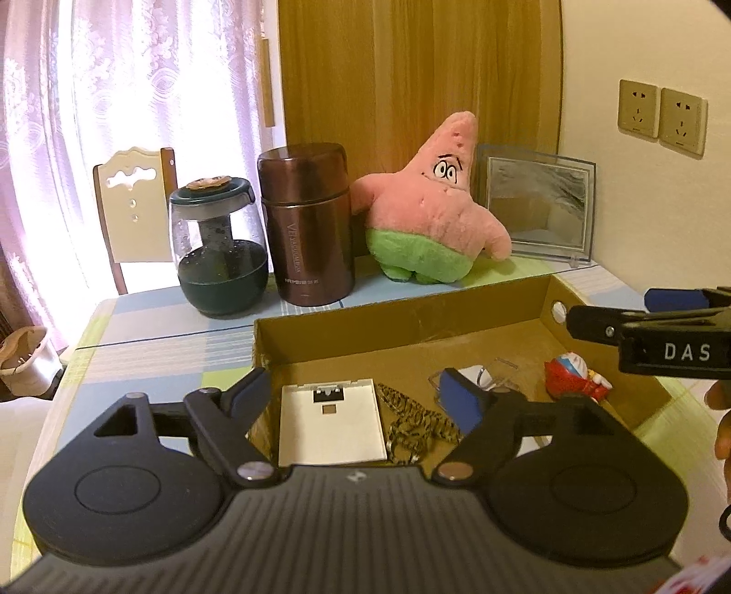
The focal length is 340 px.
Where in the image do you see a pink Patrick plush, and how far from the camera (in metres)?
(434, 214), 0.400 metres

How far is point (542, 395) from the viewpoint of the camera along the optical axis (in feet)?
0.95

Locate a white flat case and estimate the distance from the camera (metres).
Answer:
(331, 423), 0.283 metres

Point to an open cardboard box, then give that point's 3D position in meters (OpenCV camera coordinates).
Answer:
[411,310], at (0.055, 0.020, 0.342)

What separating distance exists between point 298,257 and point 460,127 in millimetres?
283

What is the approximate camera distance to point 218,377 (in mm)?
333

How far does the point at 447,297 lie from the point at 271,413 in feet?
0.67

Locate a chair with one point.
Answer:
(135,205)

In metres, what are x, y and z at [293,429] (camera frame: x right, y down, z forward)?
(-0.056, 0.120, 0.275)

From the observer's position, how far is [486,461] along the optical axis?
6.2cm

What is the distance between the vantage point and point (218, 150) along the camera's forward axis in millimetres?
1124

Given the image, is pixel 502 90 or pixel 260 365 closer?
pixel 260 365

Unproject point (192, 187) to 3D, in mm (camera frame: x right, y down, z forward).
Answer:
(-197, -123, 361)

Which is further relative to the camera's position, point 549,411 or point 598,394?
point 598,394

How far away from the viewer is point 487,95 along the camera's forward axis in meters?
0.46

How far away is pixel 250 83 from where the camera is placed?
1.04 m

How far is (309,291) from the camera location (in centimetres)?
43.2

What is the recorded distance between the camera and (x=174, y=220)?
35.7 centimetres

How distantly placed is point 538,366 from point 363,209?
0.30 meters

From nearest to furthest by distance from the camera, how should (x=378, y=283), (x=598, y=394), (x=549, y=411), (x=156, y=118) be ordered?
(x=549, y=411) < (x=598, y=394) < (x=378, y=283) < (x=156, y=118)

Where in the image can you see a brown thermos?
(306, 232)

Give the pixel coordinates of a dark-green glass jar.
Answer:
(217, 255)

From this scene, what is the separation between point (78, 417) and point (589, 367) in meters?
0.56
